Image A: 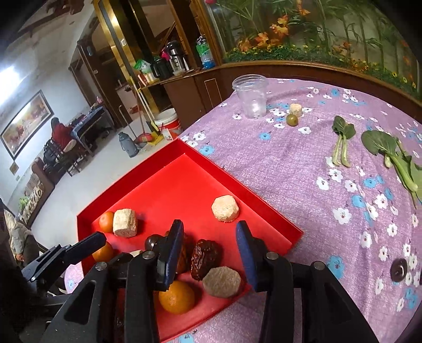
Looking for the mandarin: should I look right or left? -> left
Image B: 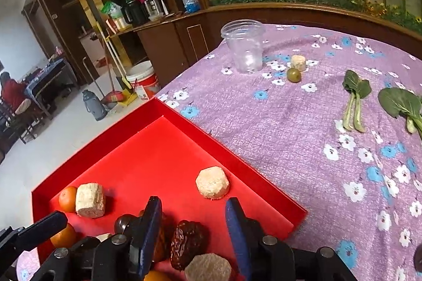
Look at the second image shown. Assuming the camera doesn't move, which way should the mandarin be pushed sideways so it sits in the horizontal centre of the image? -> right
